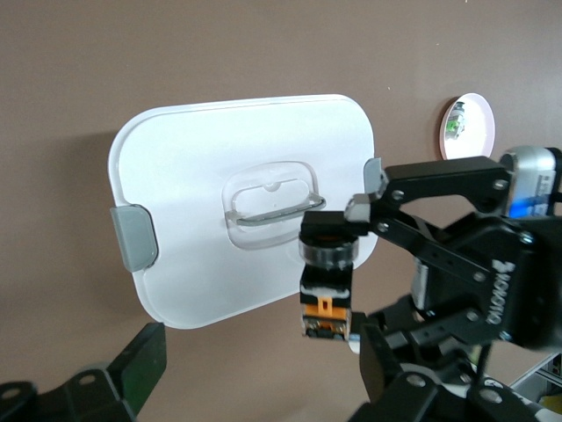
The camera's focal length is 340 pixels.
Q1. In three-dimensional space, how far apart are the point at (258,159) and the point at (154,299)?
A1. approx. 18.4 cm

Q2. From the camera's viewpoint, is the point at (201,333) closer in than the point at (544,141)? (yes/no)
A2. yes

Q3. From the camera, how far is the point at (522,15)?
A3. approx. 81.4 cm

